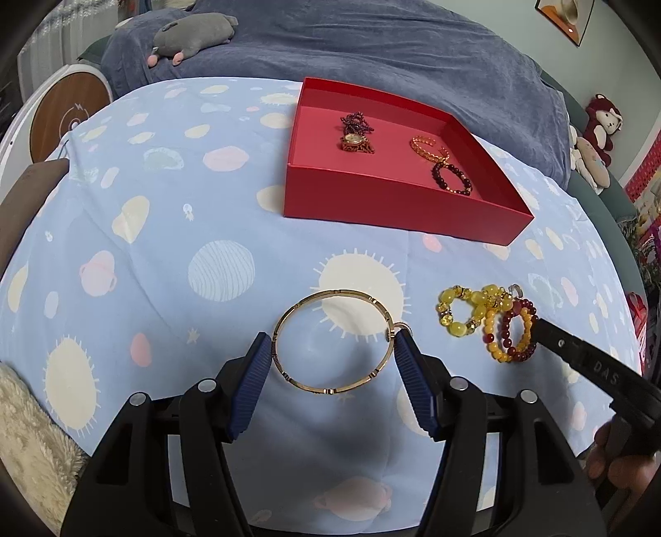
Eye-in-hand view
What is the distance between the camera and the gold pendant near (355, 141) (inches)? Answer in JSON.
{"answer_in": 10}

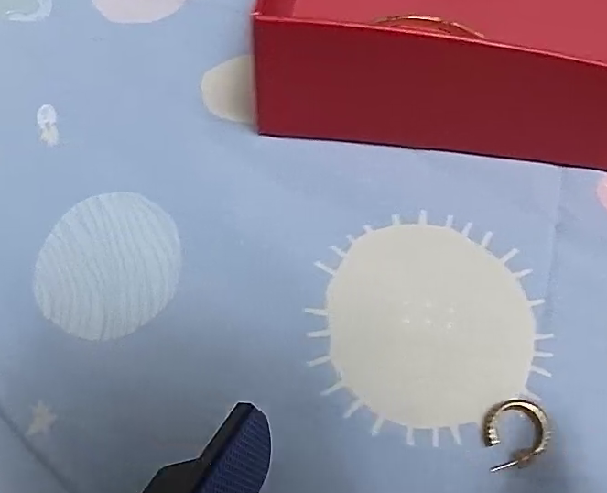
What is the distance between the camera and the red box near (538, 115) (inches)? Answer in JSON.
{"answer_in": 6}

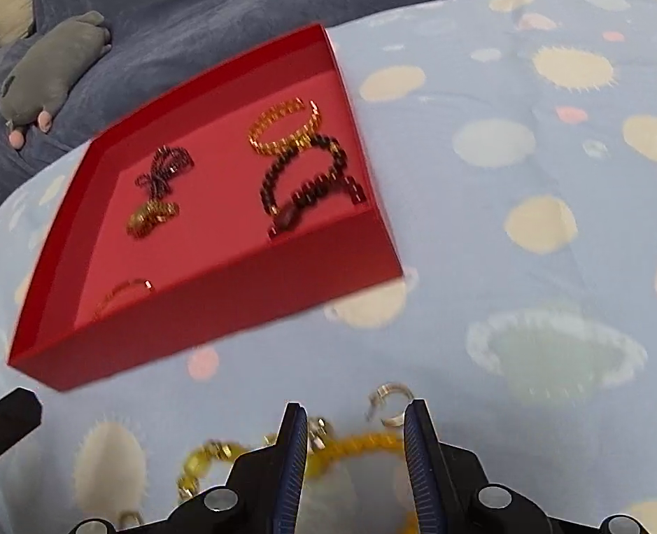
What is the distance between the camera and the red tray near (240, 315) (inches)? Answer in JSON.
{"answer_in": 8}

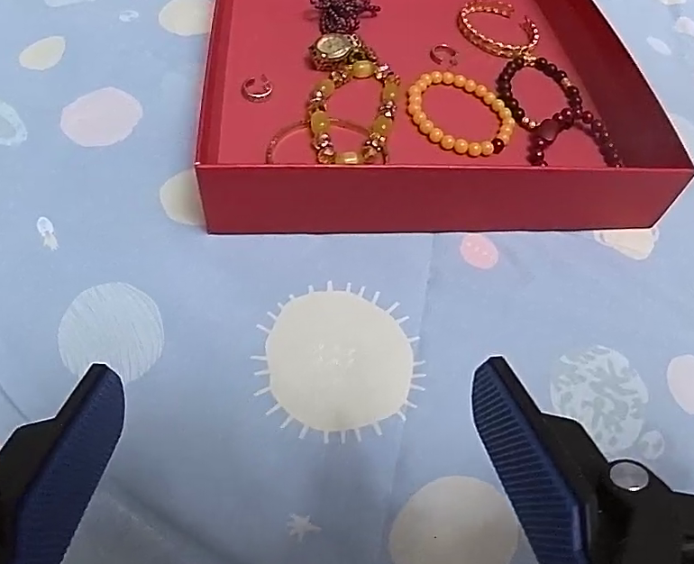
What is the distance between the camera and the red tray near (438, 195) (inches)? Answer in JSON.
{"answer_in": 9}

